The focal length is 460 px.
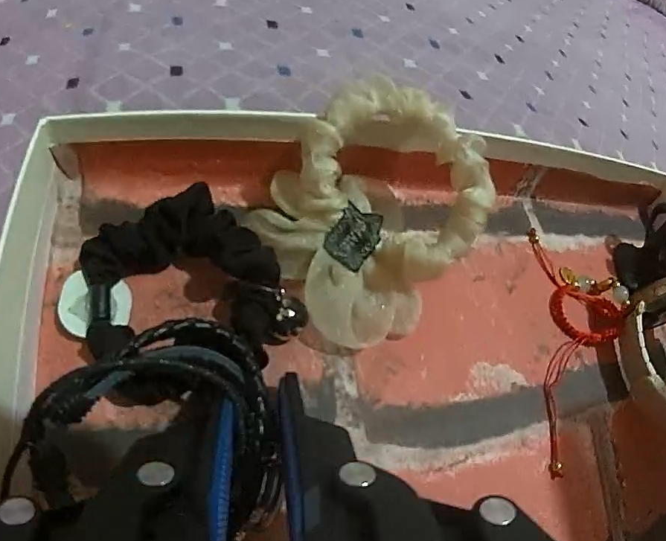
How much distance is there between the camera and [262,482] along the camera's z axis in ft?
0.346

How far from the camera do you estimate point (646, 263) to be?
20.6 cm

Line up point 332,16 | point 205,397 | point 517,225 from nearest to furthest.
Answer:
point 205,397 → point 517,225 → point 332,16

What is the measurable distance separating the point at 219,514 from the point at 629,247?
246 millimetres

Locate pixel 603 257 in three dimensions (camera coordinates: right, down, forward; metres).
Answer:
(0.144, -0.006, 0.212)

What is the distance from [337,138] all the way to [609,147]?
9.48 inches

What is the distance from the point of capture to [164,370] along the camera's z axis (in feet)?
0.368

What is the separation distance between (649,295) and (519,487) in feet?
0.334

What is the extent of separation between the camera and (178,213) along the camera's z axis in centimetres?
13.7

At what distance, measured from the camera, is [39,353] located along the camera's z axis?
0.385ft

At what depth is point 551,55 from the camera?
334 mm

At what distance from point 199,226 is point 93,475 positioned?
0.083m

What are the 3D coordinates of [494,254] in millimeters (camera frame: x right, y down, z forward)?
(70, -7, 189)

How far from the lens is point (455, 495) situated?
132 mm

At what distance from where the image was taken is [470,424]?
14.7 centimetres

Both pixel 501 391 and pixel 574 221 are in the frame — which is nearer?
pixel 501 391

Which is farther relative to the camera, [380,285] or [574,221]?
[574,221]

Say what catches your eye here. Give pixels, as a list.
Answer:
- black braided cord bracelet (178,367)
- cream ruffled hair tie (402,196)
- thin red string bracelet (580,315)
- black ruffled hair tie (178,240)
